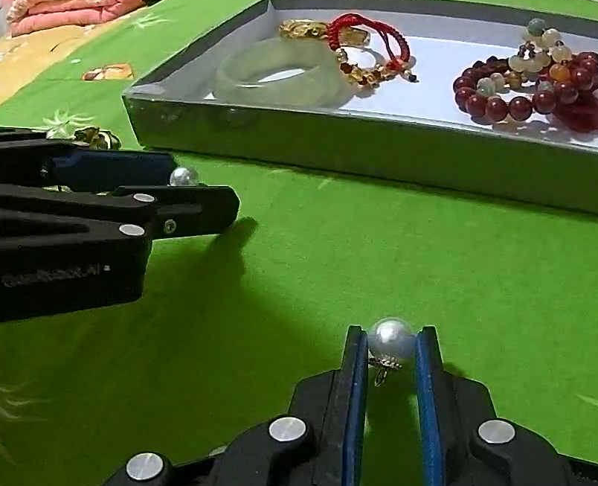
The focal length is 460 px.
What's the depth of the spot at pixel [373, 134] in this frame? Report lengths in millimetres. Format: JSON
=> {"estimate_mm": 177}
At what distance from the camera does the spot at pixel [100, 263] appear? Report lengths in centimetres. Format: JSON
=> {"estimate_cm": 10.5}
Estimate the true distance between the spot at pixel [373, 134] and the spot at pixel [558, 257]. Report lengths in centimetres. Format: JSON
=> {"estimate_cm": 8.6}
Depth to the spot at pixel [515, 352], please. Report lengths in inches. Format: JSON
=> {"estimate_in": 5.0}
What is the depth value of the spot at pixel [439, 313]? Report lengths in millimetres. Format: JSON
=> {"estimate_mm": 143}
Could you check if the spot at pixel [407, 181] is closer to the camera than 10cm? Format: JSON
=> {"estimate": false}
